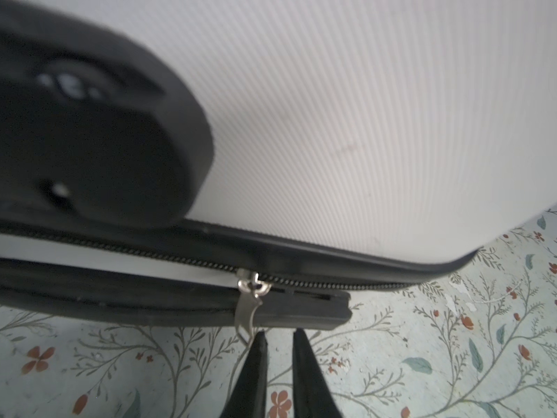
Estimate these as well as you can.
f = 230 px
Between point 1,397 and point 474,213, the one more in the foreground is point 474,213.
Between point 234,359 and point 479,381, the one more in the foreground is point 234,359.
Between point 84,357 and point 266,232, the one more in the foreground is point 266,232.
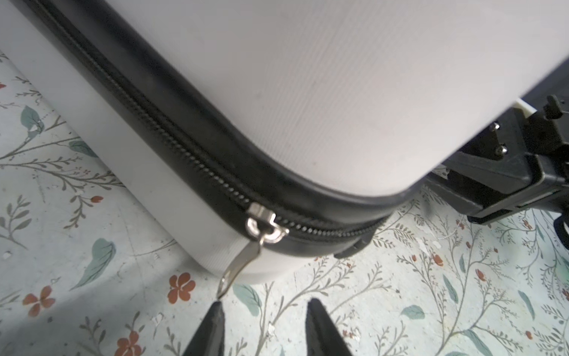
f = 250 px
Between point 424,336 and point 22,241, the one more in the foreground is point 22,241.
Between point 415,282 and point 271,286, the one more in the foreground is point 271,286.
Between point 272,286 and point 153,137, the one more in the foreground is point 153,137.
